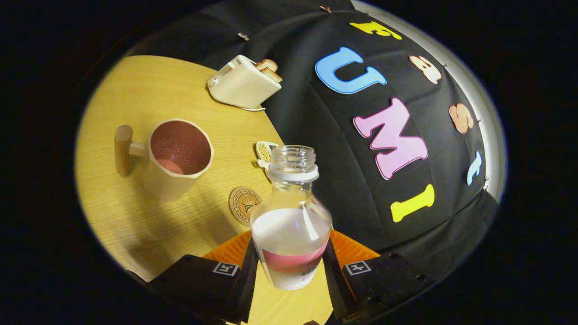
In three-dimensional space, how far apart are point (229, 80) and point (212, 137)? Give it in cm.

Around 19.6 cm

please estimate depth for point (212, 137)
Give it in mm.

Around 313 mm

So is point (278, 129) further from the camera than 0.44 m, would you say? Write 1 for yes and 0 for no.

1

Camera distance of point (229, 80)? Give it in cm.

Around 31.2 cm

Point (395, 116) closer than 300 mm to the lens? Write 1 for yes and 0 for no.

0

